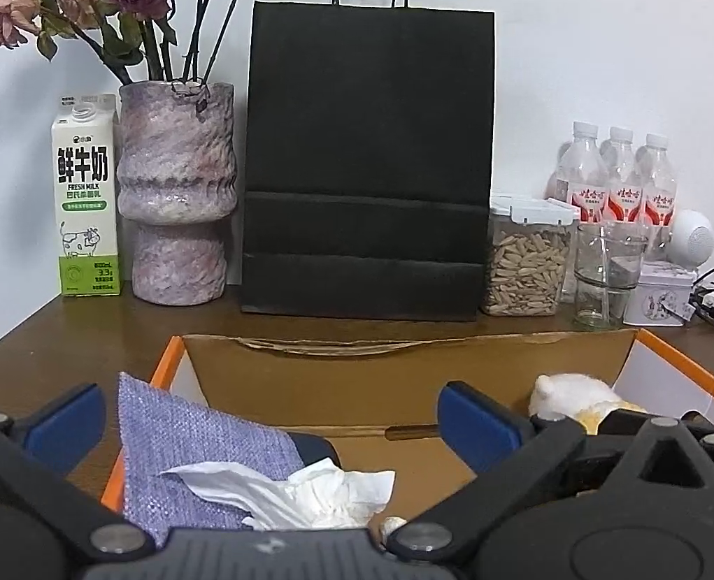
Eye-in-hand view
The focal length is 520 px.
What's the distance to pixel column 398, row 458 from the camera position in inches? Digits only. 12.6
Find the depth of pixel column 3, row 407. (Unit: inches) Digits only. 12.5
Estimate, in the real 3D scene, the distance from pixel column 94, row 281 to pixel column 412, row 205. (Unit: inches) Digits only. 14.5
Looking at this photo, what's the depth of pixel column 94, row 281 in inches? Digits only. 21.7
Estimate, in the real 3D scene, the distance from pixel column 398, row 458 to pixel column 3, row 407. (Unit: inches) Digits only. 11.3
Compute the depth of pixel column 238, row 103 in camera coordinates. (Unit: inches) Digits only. 22.6
